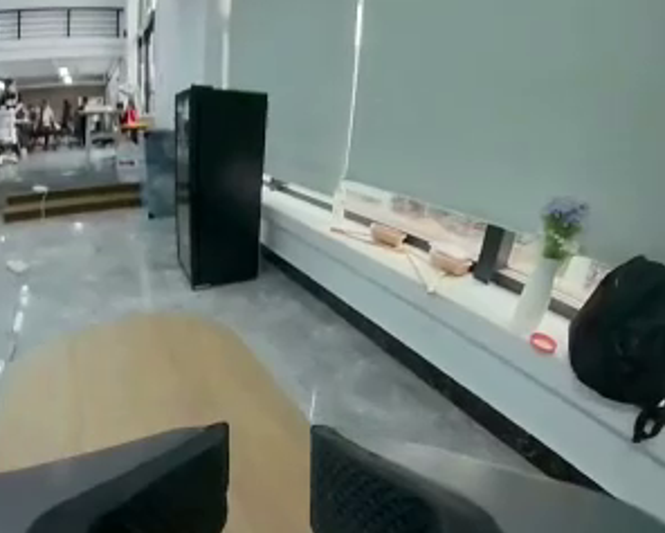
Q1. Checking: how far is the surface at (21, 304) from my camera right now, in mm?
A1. around 1309 mm

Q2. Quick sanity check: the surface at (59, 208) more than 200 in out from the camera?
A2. nope

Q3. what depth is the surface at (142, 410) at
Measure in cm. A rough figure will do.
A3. around 48 cm

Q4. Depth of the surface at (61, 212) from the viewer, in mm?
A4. around 2687 mm

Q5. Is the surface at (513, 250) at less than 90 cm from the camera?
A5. nope

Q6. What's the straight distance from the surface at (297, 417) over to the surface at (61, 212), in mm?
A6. around 3462 mm

